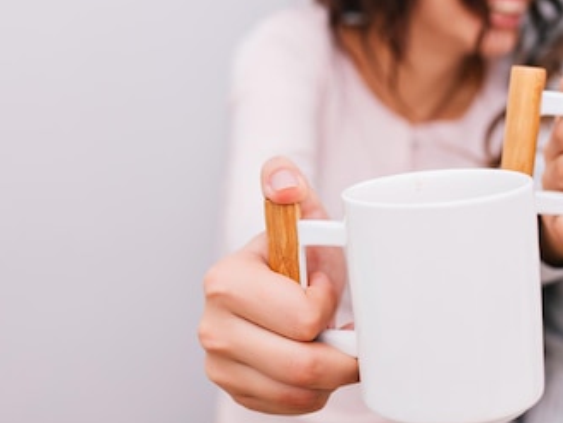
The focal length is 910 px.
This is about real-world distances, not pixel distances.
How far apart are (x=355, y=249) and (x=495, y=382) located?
0.30ft

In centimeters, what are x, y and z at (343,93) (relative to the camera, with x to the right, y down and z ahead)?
(7, -13, 100)

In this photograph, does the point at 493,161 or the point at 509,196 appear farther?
the point at 493,161

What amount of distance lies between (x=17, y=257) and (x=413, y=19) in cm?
56

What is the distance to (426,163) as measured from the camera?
1.02 metres

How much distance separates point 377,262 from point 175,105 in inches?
30.2

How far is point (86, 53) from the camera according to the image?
3.62 feet

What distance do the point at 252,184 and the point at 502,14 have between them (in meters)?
0.38

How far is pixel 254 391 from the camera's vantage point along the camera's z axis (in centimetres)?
53

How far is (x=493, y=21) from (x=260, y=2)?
1.05 feet

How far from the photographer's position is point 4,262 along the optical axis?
1144 millimetres

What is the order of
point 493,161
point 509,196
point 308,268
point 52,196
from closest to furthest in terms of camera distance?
point 509,196
point 308,268
point 493,161
point 52,196

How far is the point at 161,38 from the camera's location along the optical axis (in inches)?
44.2

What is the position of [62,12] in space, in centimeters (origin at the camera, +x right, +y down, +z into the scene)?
(-26, -24, 109)

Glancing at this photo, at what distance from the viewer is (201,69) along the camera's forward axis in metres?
1.14

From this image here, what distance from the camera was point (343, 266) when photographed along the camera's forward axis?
0.61 metres

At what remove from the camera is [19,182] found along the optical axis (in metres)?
1.13

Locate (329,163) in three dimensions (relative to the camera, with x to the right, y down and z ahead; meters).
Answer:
(0.05, -0.05, 1.00)

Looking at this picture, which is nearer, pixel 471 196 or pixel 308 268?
pixel 471 196

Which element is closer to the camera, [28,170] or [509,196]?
[509,196]

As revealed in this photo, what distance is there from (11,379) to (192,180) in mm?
341

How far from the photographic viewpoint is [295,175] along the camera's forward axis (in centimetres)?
47

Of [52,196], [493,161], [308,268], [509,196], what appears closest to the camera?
[509,196]
